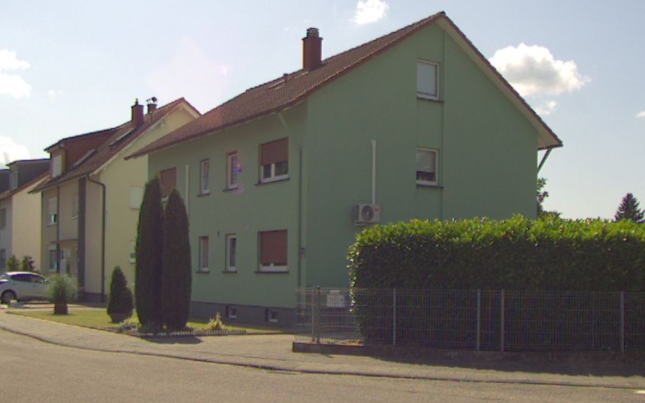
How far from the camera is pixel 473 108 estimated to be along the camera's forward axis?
91.2 feet

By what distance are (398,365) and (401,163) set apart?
44.0 ft

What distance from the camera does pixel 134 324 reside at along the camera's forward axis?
1884 cm

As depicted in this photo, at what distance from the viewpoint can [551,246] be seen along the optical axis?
1473 centimetres

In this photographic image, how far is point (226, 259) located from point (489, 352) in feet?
47.5

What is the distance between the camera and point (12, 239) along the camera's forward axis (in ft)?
170

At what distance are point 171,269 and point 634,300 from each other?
33.3 feet

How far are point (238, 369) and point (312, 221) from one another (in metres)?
12.1

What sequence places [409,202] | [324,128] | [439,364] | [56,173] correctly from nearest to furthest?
[439,364] → [324,128] → [409,202] → [56,173]

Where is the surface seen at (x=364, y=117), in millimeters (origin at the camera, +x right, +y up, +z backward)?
(1237, 2468, -24847)

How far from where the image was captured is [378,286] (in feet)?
50.5

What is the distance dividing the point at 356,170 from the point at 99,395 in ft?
54.6

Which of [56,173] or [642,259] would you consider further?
[56,173]

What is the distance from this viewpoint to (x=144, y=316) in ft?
61.8

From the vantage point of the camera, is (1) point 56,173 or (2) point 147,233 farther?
(1) point 56,173

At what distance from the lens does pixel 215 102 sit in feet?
110

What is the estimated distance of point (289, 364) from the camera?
1340 centimetres

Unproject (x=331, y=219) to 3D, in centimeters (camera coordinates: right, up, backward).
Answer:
(22, -53, -2385)

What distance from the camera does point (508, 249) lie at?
14653 mm

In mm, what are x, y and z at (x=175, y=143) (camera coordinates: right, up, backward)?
(-5724, 2194, -30562)

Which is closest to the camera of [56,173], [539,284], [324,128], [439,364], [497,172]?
[439,364]

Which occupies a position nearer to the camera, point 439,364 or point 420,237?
point 439,364

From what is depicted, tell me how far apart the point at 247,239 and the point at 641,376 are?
50.3 feet
